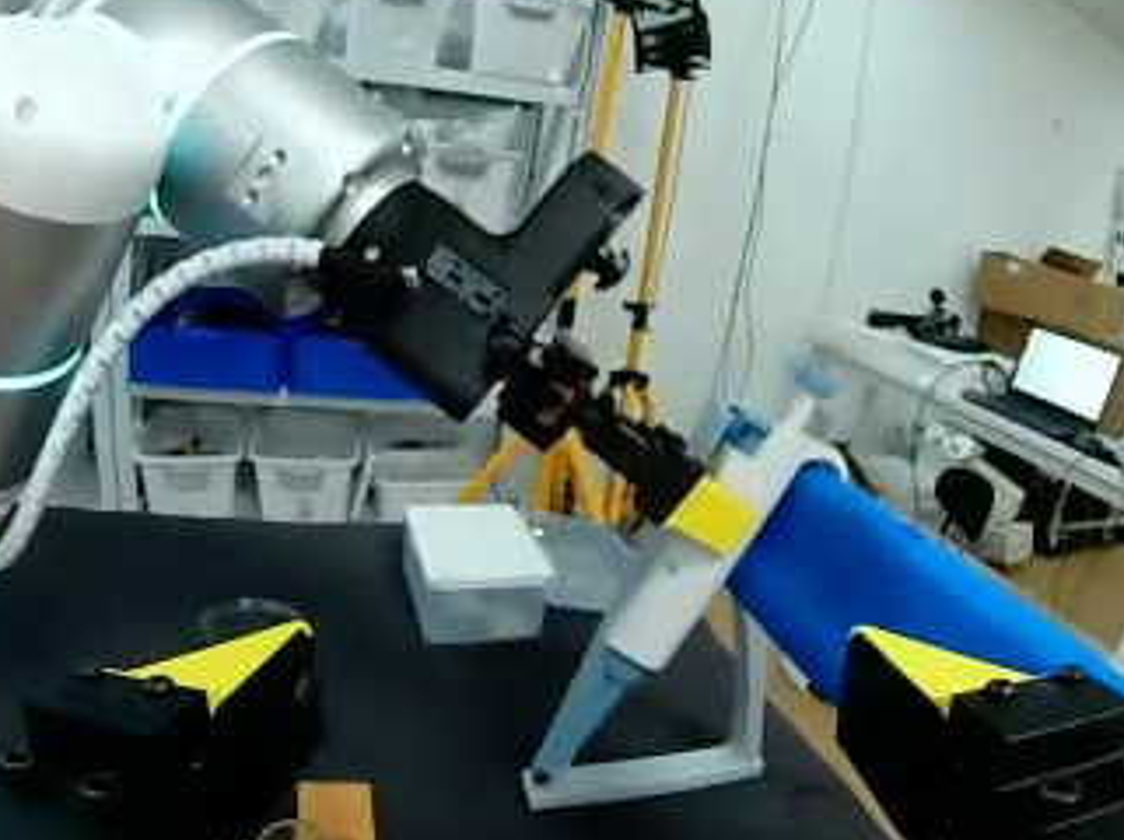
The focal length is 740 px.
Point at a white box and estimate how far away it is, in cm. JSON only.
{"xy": [474, 575], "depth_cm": 56.1}
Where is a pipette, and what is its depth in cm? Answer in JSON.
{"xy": [649, 614], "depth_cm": 30.5}
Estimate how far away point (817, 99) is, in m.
2.599
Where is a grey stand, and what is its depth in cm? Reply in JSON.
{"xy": [642, 768], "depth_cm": 43.8}
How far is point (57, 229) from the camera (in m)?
0.168
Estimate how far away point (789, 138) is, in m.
2.603
